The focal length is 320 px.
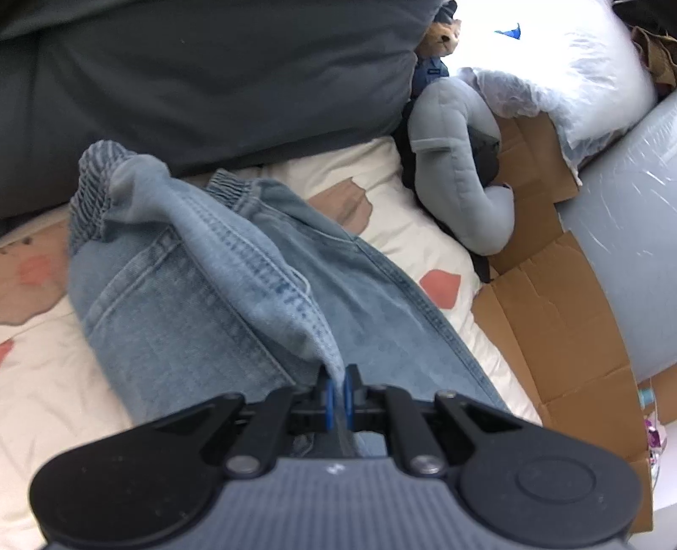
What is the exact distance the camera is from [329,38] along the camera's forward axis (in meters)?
0.234

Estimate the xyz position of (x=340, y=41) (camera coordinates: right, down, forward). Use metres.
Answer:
(0.004, -0.254, 0.242)

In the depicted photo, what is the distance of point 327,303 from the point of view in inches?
11.83

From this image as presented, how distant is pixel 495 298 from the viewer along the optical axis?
0.575 metres

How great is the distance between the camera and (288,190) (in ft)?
1.045

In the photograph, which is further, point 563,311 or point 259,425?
point 563,311

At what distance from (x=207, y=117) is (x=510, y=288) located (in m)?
0.589

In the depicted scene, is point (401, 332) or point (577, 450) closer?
point (577, 450)

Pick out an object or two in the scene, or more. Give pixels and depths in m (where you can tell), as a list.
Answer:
- elastic waistband (91, 189)
- grey plush neck pillow (461, 169): 0.341 m
- large dark grey cushion (212, 76): 0.213 m

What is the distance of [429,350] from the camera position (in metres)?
0.343

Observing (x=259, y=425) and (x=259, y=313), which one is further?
(x=259, y=313)

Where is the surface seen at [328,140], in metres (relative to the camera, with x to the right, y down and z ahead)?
(-0.010, -0.178, 0.340)

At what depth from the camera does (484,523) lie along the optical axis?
0.125 feet

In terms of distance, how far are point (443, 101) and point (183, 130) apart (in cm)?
31.4

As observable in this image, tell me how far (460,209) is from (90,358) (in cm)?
42.2

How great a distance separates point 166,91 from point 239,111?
78 mm

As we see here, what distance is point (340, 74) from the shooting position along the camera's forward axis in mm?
275

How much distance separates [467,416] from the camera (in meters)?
0.072
